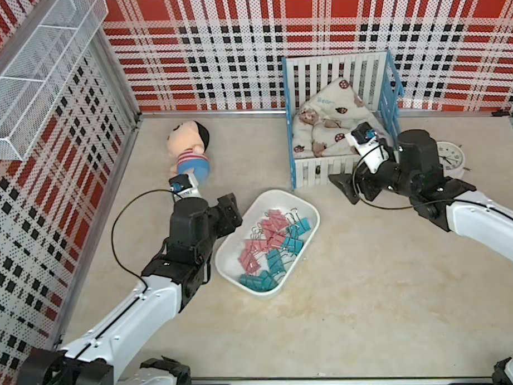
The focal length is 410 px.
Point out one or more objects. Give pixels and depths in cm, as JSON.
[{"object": "white plastic storage box", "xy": [262, 256], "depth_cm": 93.5}, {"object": "white wire mesh shelf", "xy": [4, 126], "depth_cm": 69.4}]
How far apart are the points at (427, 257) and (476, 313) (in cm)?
15.2
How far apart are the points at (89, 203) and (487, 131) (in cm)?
112.2
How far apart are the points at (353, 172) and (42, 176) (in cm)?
65.8
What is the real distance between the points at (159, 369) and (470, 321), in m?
0.613
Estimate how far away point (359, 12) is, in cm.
103.2
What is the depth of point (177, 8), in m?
1.015
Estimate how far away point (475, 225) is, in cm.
59.1
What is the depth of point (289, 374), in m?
0.792
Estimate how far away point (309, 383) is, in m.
0.787
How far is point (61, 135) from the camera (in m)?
0.932
